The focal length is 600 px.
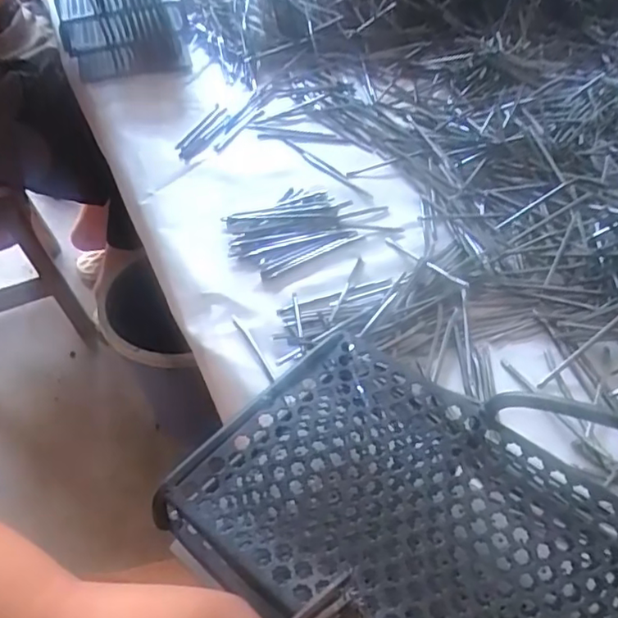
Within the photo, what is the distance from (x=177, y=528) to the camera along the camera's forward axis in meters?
0.311

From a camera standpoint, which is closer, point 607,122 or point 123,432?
point 607,122

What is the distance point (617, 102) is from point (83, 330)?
0.937 meters

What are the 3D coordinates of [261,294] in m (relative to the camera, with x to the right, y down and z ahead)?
(-0.041, -0.012, 0.522)

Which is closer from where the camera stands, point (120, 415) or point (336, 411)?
point (336, 411)

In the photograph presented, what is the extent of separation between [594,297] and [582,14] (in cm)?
59.5

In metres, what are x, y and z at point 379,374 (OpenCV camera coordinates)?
(0.040, 0.038, 0.346)

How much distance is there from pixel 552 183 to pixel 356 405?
1.192 feet

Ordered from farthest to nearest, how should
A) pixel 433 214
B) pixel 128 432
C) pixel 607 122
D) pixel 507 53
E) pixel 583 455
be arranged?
pixel 128 432, pixel 507 53, pixel 607 122, pixel 433 214, pixel 583 455

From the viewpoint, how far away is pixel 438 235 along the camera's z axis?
1.857 ft

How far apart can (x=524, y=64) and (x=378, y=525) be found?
0.649 metres

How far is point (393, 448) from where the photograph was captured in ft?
1.020

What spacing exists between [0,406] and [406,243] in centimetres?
85.7

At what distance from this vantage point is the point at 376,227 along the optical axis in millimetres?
580

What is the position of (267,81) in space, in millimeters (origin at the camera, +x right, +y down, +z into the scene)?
(-54, -295, 779)

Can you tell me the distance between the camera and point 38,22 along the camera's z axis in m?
0.904

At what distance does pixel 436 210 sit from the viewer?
588 millimetres

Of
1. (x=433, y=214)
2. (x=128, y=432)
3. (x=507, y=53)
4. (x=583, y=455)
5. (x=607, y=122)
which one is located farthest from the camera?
(x=128, y=432)

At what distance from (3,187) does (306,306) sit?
2.017 feet

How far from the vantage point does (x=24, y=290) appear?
103.6 centimetres

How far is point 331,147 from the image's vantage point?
674mm

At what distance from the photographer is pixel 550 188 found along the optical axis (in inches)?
22.75

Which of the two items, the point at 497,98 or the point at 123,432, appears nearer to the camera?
the point at 497,98
